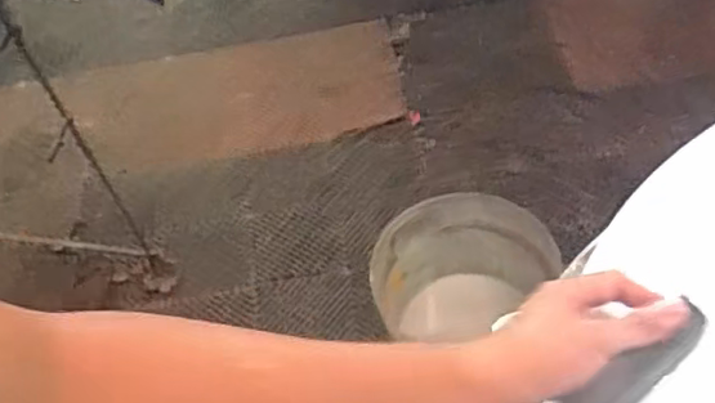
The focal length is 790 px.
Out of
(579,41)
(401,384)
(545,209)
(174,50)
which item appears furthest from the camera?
(174,50)

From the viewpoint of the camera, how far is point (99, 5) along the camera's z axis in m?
2.257

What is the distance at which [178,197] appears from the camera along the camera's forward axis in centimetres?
183.9

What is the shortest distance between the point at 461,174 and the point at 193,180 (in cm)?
61.9

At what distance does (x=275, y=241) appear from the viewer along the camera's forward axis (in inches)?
69.87

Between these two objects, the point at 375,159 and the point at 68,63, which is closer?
the point at 375,159

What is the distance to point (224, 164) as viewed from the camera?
1901 mm

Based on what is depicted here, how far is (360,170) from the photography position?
5.979 ft

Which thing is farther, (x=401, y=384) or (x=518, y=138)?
(x=518, y=138)

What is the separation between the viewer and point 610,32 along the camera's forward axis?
1945 millimetres

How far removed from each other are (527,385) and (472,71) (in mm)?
1621

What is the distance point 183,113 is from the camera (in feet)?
6.552

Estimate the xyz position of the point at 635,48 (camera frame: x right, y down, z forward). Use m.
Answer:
(0.681, -0.371, 1.895)

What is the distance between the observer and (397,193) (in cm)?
177.6

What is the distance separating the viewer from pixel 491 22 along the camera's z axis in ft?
6.786

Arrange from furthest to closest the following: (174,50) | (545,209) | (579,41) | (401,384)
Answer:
(174,50), (579,41), (545,209), (401,384)

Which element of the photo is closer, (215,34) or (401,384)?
(401,384)

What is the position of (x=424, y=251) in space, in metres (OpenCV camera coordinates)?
(0.124, 0.091, 1.407)

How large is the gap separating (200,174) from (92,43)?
0.575 metres

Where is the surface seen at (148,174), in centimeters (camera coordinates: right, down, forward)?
(-47.8, -6.0, 187.5)

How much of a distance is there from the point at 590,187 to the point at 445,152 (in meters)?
0.341

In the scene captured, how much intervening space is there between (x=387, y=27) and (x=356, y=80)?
8.36 inches

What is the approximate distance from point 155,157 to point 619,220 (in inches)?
54.34
